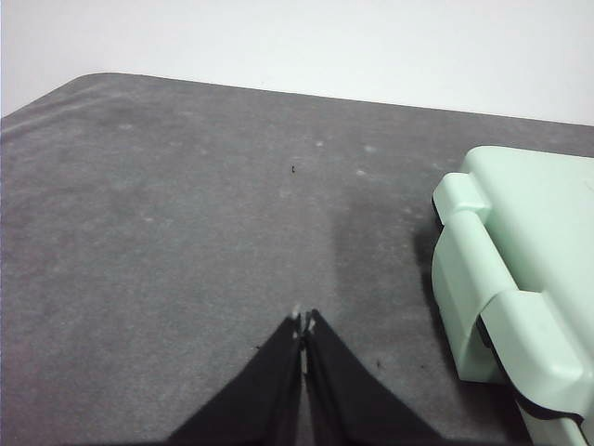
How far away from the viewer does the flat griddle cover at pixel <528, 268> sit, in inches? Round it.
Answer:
8 in
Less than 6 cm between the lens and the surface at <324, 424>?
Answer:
No
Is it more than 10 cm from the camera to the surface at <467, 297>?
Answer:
Yes
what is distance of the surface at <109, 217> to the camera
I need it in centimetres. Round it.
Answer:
35 cm
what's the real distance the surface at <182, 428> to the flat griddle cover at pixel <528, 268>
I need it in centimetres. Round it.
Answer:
20 cm
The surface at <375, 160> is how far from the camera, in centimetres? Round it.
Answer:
50 cm
